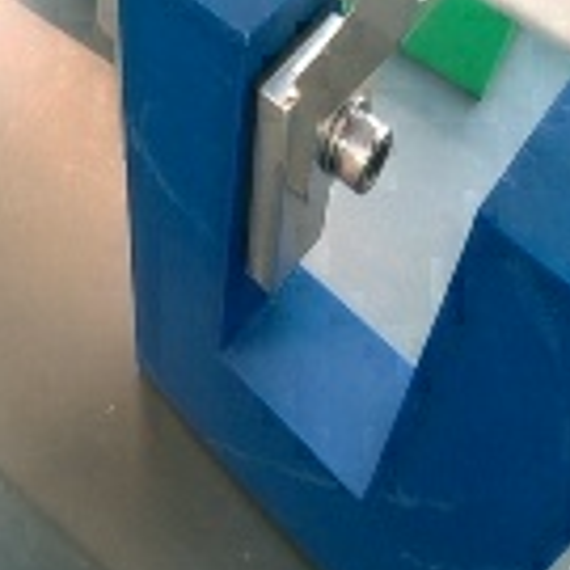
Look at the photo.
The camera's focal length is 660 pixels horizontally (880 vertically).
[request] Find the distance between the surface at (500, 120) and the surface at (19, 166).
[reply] Approx. 17.4 centimeters
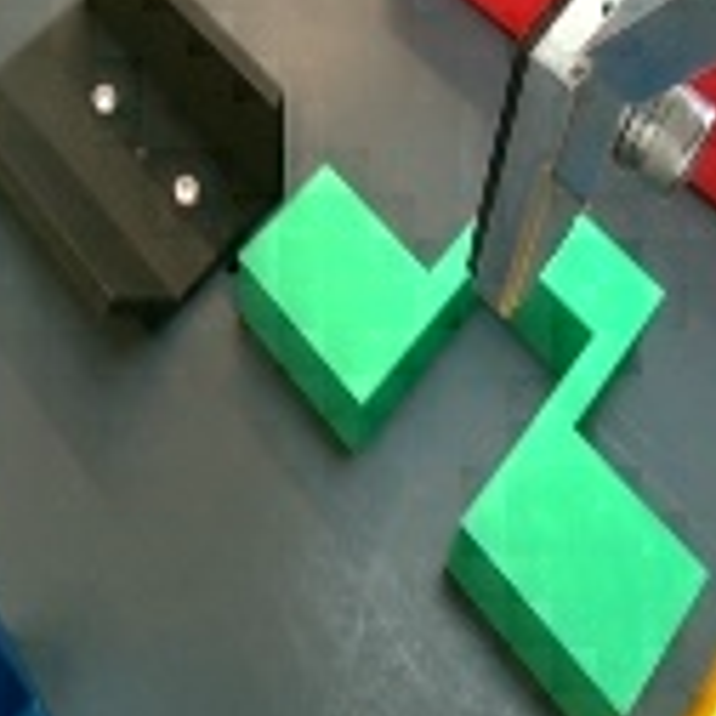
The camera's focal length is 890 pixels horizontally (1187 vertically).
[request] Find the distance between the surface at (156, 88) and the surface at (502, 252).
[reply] Approx. 26.0 centimeters
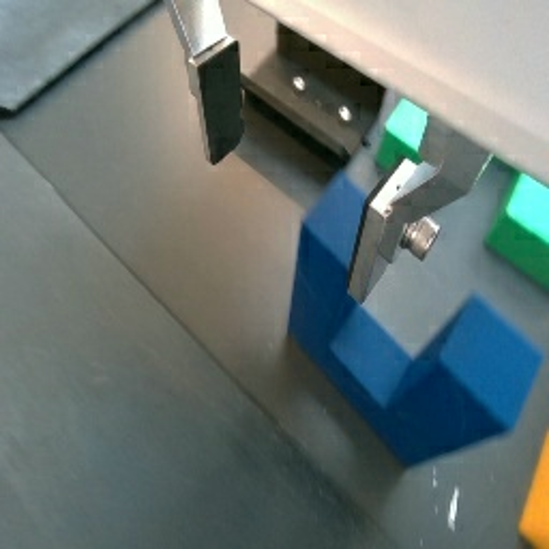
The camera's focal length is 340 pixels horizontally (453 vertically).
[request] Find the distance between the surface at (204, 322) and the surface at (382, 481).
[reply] Approx. 13.8 centimeters
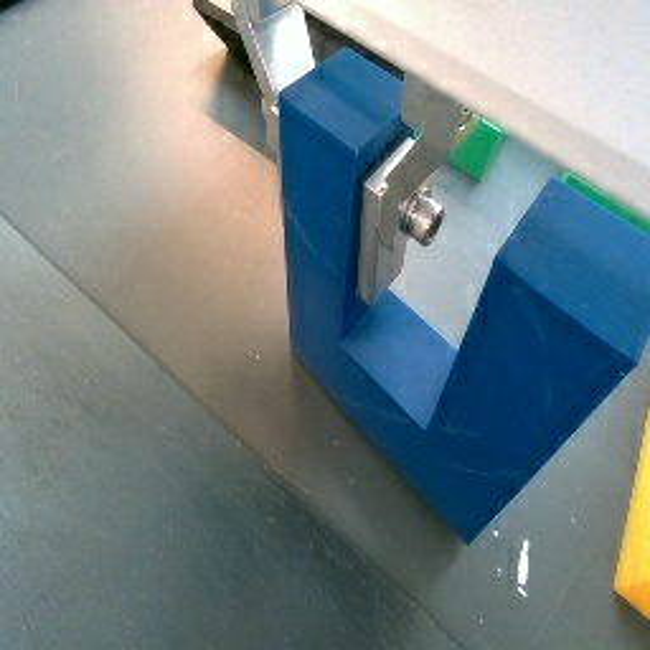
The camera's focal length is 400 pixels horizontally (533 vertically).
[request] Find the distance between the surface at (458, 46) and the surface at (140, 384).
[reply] Approx. 14.2 centimeters
